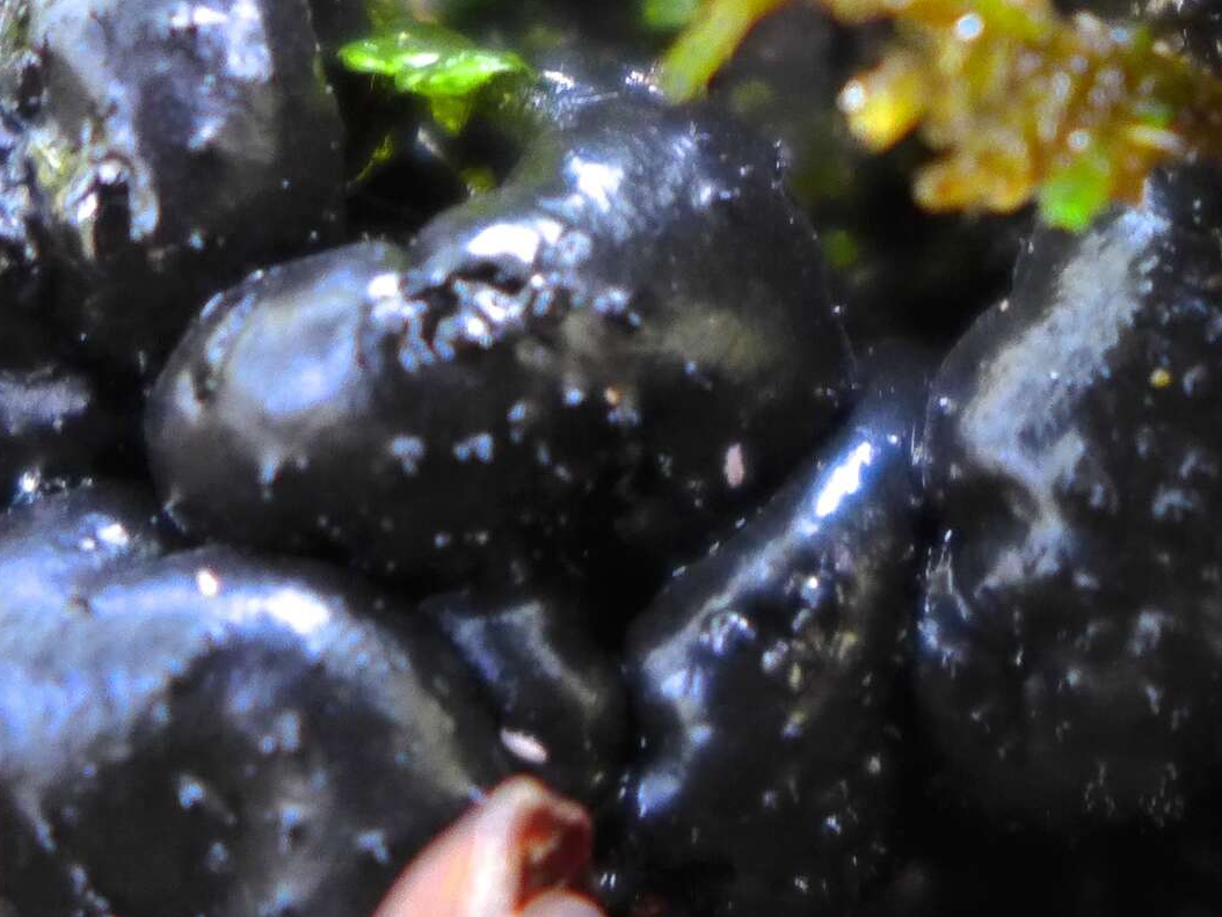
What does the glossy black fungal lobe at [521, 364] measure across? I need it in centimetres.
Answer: Looks like 0.5 cm.
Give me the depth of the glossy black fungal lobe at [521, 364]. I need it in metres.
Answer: The glossy black fungal lobe at [521, 364] sits about 0.043 m away.
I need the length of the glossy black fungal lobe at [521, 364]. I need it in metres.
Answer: Best guess, 0.010 m.
